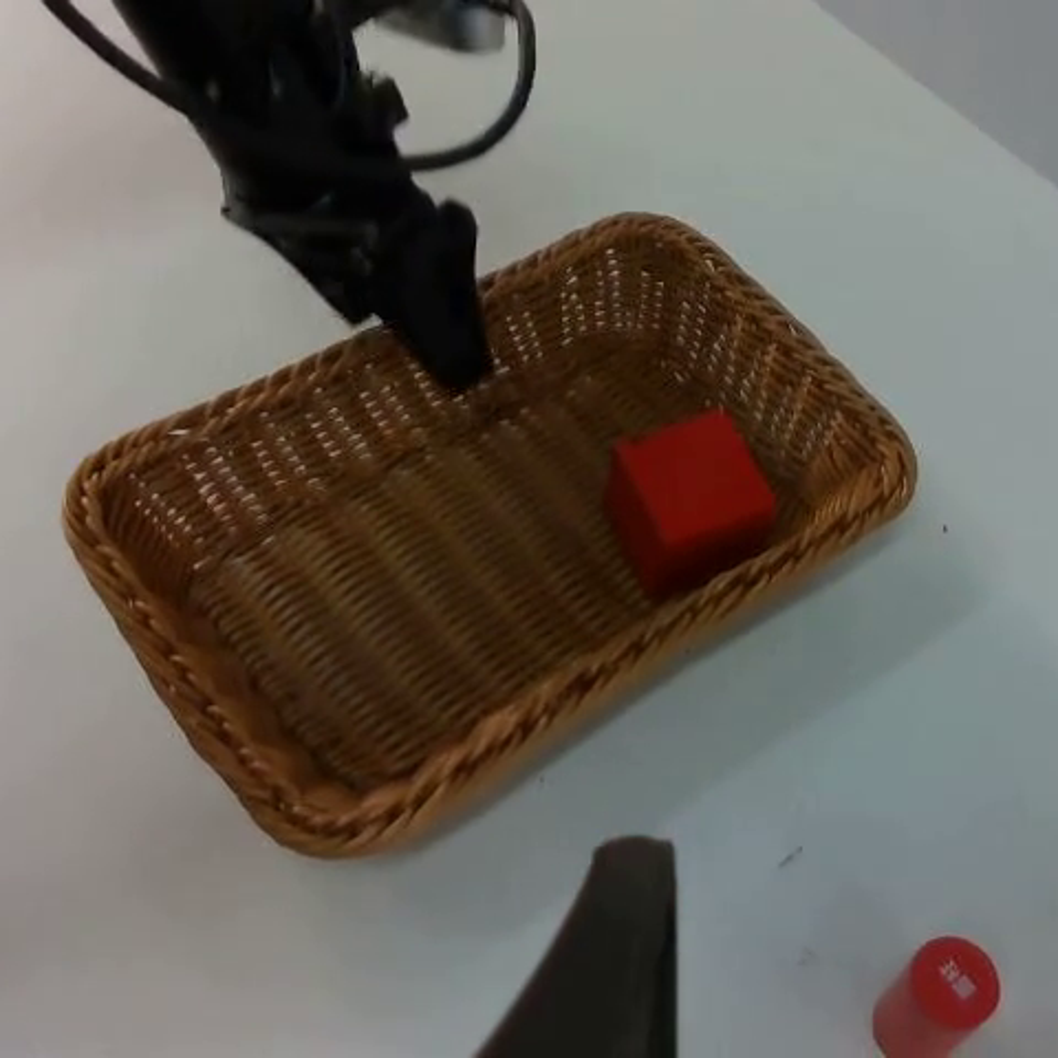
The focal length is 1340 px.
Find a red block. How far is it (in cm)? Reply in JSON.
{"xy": [693, 508], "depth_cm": 51.1}
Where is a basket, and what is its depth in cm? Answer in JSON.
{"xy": [360, 571], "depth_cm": 54.4}
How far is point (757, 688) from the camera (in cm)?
54.5
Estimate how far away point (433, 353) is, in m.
0.51
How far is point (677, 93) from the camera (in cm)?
75.1
